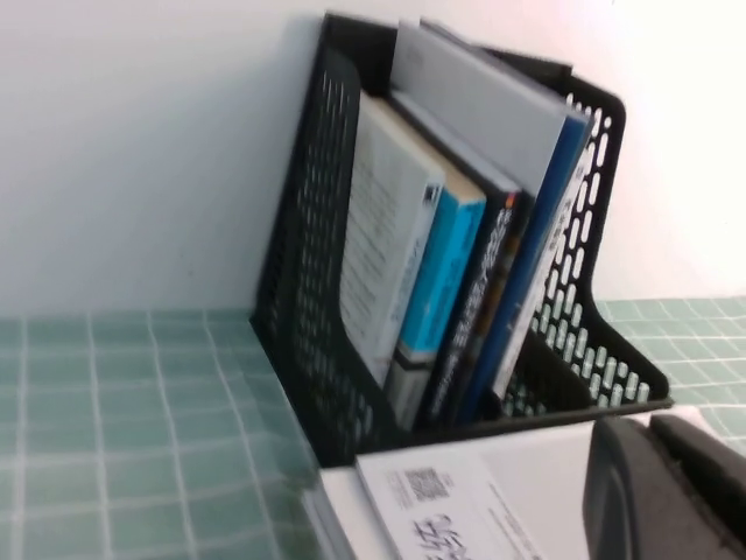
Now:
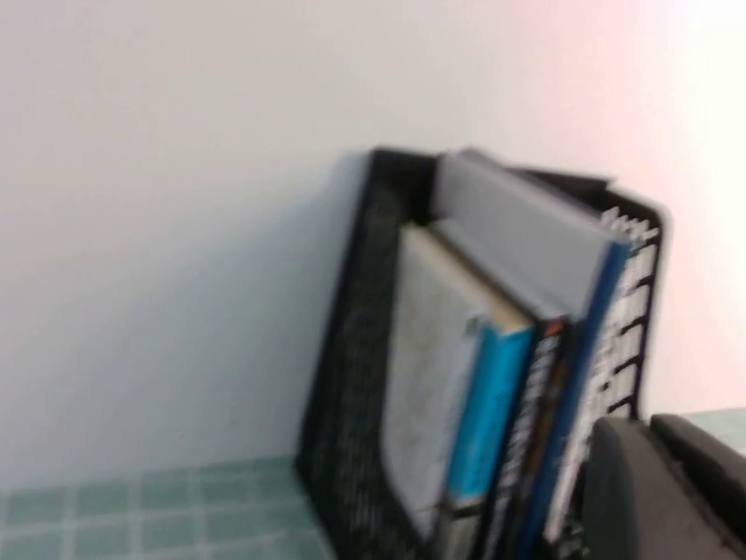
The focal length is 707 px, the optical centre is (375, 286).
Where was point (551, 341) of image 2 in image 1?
[506, 214]
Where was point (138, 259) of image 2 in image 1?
[75, 93]
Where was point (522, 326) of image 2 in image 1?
[477, 198]
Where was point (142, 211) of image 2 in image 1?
[81, 39]
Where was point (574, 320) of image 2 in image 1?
[530, 195]
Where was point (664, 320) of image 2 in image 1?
[615, 209]
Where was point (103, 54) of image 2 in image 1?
out of view
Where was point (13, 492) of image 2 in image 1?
out of view
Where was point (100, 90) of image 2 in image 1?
out of view
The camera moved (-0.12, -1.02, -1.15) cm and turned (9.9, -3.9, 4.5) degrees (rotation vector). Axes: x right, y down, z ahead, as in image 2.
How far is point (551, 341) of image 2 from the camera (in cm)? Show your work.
In image 1: (506, 214)
Lens distortion: small
With the camera's turn undone = (506, 214) rotated by (-9.9, 3.9, -4.5) degrees = (555, 324)
Disparity in y = 324 − 341 = -17 px
Pixels from centre = 324 − 286 = 38 px
Depth = (focal length × move down − pixels from centre × move ahead) / disparity = (707 × (-1.02) − 38 × (-1.15)) / (-17) = (-721.14 − (-43.7)) / (-17) = -677.44 / (-17) = 39.8 cm
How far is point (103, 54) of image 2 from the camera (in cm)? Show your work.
In image 1: out of view, so can't triangulate
Depth ≈ 47.4 cm
